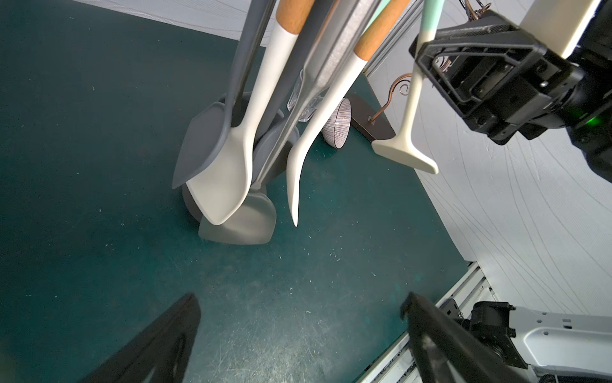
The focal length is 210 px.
How far is the wooden handle at [294, 16] laterally from where the fingertips are in cm?
From here, 0.4 cm to the left.
Does the TCP fall short of the wooden handle at [294, 16] after 5 cm along its heading? (Y/N)
Y
How far above or below the gripper's pointing line does the wooden handle at [294, 16] sit in the in-hand camera in cm?
11.0 cm up relative to the gripper axis.
